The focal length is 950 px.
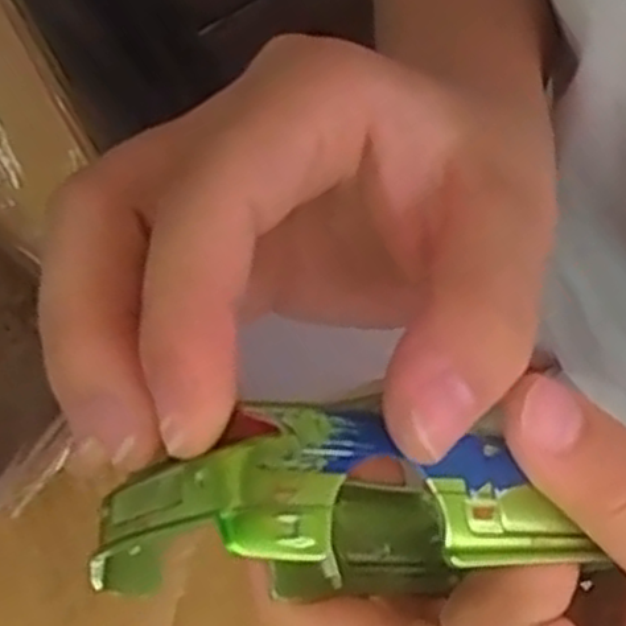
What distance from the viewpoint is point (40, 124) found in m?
0.32

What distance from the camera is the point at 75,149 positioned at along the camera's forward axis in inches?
12.59

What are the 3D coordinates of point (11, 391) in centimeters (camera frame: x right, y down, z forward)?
(-8.5, 2.1, 29.4)

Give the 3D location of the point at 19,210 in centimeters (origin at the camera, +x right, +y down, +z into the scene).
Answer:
(-9.1, -3.3, 31.6)

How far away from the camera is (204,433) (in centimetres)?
14.3

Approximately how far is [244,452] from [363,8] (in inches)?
21.32

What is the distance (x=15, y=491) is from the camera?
29.1 centimetres

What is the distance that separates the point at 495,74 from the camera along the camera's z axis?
0.30m

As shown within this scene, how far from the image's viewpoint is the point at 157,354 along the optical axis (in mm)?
145

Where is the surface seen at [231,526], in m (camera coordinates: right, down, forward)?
(-0.011, 0.029, 0.139)

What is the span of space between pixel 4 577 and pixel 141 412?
0.529 feet

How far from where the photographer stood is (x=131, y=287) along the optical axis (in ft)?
0.53

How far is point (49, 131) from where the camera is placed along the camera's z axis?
32.3 cm

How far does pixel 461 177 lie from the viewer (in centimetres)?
17.8
